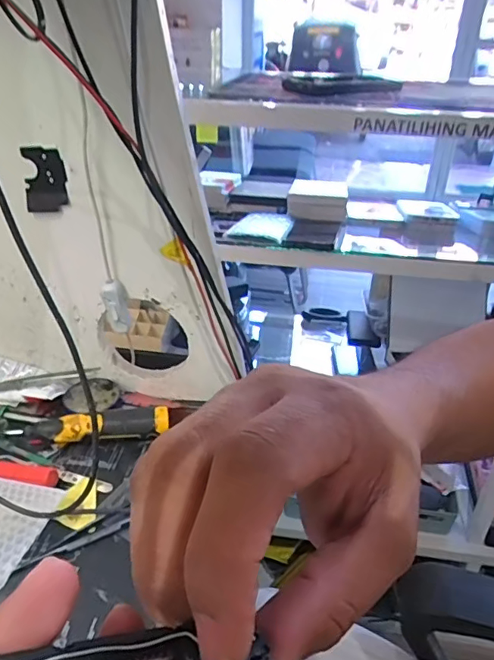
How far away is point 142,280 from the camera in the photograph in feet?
1.659

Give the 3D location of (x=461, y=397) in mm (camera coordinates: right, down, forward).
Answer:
(121, 38, 284)

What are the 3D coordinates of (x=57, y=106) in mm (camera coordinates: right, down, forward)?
(-156, -185, 417)

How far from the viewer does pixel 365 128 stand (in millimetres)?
593

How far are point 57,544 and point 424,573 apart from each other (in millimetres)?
353

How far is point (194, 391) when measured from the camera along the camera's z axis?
1.899 ft

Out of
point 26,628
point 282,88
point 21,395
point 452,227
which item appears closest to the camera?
point 26,628

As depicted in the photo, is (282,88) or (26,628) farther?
(282,88)

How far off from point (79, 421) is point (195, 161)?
0.909 ft

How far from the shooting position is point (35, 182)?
45.9cm

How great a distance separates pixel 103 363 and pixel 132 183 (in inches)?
8.55

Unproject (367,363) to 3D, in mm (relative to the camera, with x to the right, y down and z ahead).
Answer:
(243, 68, 1021)

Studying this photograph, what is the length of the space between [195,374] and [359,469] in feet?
1.364

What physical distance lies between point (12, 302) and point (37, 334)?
0.044 metres

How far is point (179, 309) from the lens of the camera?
520mm

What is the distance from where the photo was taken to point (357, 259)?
73.3cm

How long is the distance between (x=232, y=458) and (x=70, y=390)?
483 mm

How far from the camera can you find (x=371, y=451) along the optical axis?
0.164m

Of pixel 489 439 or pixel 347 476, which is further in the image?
pixel 489 439

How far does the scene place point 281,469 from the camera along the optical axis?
0.126m

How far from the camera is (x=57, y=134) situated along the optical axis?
1.420 feet

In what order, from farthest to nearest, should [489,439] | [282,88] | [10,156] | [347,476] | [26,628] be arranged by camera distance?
[282,88] > [10,156] > [489,439] > [347,476] > [26,628]

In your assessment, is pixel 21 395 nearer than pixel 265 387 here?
No
